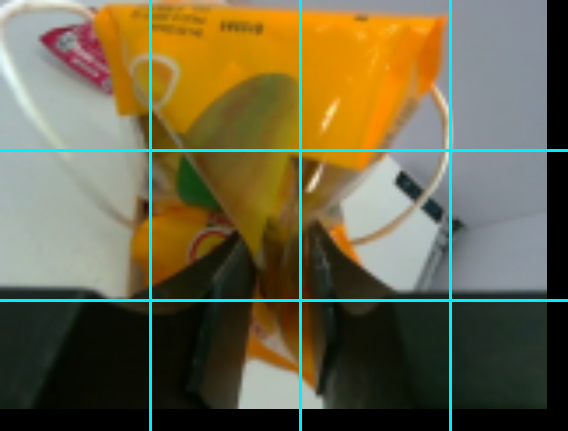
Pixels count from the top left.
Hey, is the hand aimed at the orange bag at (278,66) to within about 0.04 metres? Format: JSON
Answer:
{"result": false}
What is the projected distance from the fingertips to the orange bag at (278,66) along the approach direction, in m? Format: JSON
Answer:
{"result_m": 0.024}
